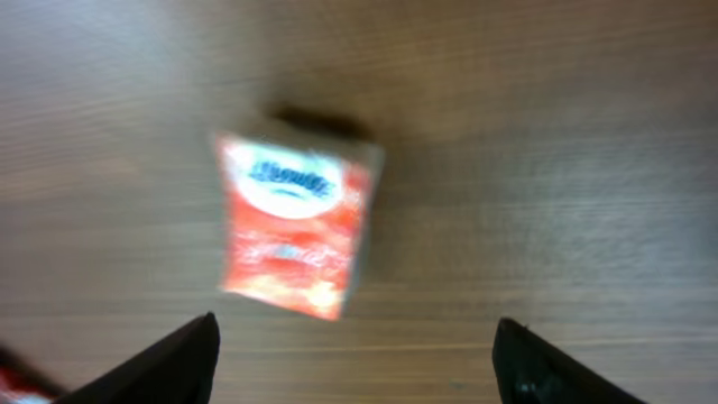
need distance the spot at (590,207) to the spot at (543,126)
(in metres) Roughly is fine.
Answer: About 0.04 metres.
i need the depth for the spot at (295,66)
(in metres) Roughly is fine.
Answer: About 0.13 metres.
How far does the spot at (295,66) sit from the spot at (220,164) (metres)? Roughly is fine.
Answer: About 0.06 metres.
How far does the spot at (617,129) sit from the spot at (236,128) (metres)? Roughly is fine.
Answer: About 0.14 metres.
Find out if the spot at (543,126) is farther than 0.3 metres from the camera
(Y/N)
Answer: N.
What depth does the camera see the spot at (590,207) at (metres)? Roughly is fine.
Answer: About 0.15 metres.
